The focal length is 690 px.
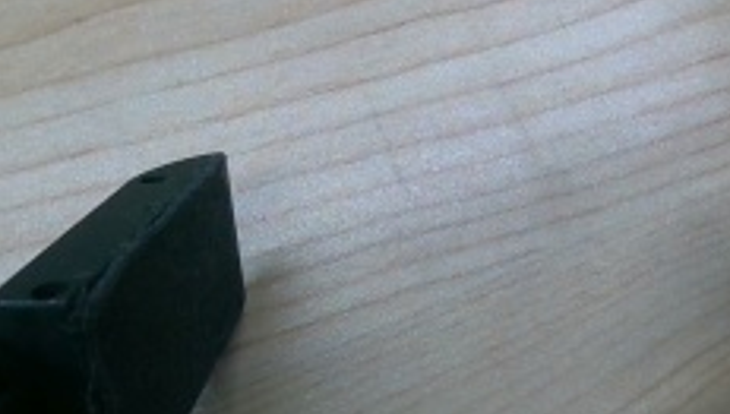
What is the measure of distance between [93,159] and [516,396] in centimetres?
7.6

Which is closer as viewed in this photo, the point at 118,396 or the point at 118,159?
the point at 118,396

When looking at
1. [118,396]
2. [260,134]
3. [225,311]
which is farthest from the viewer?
[260,134]

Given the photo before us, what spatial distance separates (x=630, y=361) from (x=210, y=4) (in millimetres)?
94

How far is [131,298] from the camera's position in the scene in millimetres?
71

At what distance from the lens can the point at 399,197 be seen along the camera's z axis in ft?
0.352

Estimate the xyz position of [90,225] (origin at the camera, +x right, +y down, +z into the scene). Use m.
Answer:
(-0.029, 0.002, 0.078)

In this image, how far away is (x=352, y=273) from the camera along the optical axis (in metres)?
0.103

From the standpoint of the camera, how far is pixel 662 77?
0.363 ft

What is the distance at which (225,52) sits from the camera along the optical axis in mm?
123

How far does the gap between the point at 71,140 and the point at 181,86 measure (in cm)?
1.9

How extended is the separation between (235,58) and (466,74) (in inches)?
1.57

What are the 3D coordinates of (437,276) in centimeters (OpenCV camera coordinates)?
(1.1, 1.0, 10.1)

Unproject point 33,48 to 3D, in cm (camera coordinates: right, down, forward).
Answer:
(-5.7, -2.7, 12.8)

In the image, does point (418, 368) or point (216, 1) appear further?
point (216, 1)

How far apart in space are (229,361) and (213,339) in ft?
0.045

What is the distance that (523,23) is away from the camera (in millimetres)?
118

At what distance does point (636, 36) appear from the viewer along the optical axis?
0.376ft

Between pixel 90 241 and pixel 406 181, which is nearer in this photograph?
pixel 90 241

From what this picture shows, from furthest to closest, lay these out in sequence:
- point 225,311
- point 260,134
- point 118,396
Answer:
point 260,134, point 225,311, point 118,396

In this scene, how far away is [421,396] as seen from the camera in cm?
9.4

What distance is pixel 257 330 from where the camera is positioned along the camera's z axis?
0.101m

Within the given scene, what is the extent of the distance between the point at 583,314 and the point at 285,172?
0.051 metres
